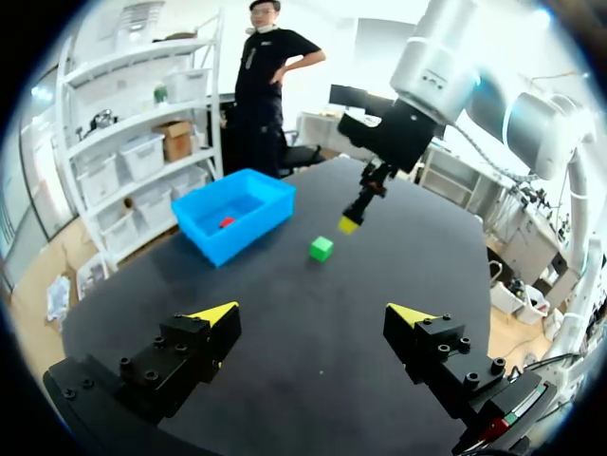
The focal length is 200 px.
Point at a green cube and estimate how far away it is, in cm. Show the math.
Location: (321, 249)
Opposite edges: (315, 258), (327, 238)
Apparent span = sqrt((327 - 315)^2 + (258 - 238)^2) = 23 px
Actual span ≈ 4.4 cm
Distance = focal length * actual span / apparent span = 200 * 4.4 / 23 = 38.3 cm
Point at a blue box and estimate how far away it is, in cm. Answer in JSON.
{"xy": [229, 242], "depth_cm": 32.7}
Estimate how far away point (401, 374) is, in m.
0.212
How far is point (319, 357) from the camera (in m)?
0.232
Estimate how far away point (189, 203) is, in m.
0.377
